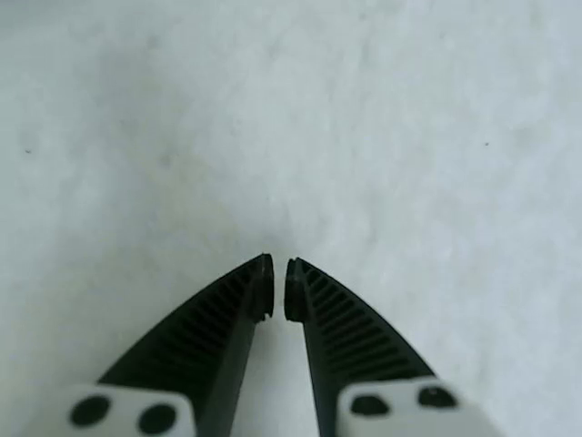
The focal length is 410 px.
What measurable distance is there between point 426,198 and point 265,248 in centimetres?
6.2

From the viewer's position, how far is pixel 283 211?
153 mm

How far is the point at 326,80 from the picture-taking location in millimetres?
160

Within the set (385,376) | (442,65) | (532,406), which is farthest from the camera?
(442,65)

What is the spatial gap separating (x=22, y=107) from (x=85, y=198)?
0.049 metres

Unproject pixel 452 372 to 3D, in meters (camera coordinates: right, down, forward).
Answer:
(0.052, 0.052, 0.140)

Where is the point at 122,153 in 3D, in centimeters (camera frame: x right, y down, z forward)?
(-7.0, -2.6, 16.2)

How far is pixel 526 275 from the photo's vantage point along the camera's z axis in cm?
14.3

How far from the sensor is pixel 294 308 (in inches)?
4.89

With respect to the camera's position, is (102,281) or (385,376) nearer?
(385,376)

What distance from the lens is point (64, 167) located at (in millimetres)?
163

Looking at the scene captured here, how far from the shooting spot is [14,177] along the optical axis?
16.4cm

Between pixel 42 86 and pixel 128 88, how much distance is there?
0.123ft

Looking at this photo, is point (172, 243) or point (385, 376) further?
point (172, 243)

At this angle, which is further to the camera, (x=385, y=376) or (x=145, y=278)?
(x=145, y=278)

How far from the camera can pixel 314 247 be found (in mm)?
150

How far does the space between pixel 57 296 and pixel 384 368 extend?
0.128 meters

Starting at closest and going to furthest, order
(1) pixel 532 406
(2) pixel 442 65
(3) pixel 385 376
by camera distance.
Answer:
1. (3) pixel 385 376
2. (1) pixel 532 406
3. (2) pixel 442 65

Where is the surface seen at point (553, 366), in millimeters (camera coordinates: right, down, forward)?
(85, 49, 138)

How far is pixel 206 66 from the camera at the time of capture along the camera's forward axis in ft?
0.542

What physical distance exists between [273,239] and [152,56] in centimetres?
9.1

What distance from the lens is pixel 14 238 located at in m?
0.160

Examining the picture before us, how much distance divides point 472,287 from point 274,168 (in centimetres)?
8.3
